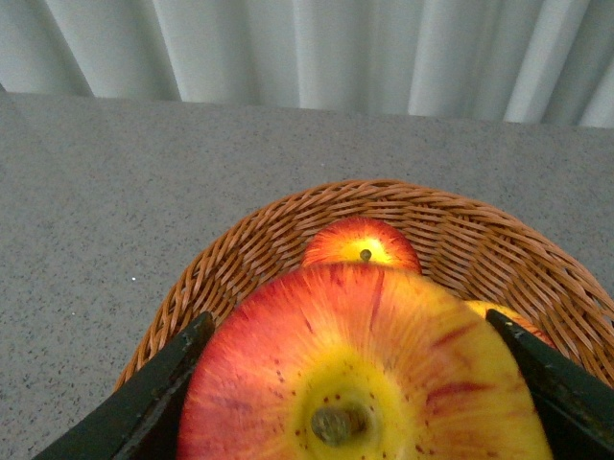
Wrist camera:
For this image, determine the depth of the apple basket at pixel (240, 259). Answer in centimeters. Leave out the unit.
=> 24.2
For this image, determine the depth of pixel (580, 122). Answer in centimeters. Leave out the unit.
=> 42.6
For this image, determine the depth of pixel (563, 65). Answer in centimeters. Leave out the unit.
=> 39.2
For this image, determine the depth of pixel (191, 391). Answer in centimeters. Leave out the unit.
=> 7.1
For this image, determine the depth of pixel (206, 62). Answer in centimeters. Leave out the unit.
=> 46.7
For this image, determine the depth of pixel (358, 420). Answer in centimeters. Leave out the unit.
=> 6.6
